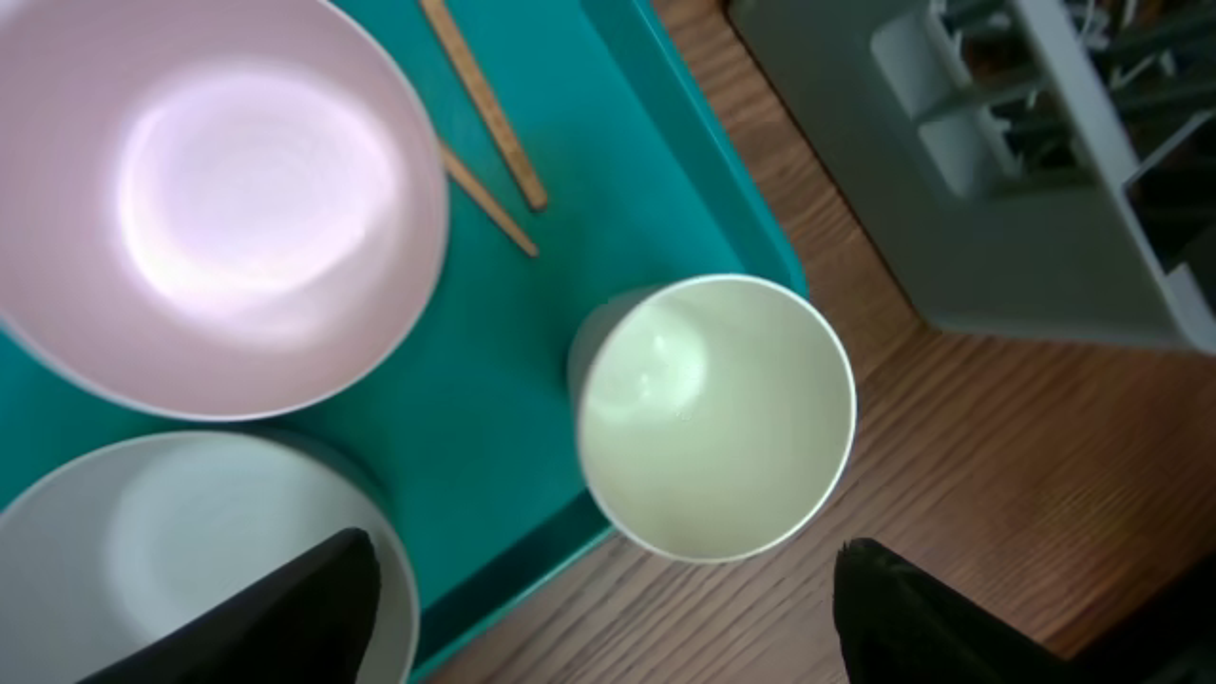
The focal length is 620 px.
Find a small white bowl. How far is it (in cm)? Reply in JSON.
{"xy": [175, 513], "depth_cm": 21.0}
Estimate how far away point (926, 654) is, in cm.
7.0
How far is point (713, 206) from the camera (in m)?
0.237
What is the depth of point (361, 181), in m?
0.205
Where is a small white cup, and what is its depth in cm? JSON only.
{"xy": [711, 443], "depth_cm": 19.3}
